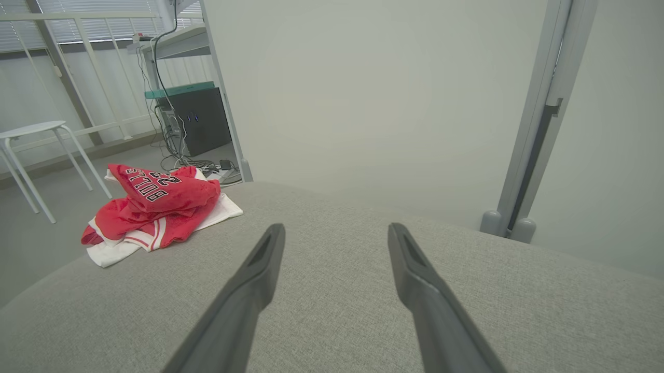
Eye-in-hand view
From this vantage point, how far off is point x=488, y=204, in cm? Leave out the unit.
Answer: 63
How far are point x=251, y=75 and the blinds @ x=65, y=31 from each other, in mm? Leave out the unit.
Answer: 2371
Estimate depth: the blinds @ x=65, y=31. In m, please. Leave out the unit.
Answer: 1.93
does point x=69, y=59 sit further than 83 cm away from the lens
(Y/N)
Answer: Y
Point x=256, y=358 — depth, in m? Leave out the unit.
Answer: 0.22
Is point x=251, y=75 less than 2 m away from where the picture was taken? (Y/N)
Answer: Y
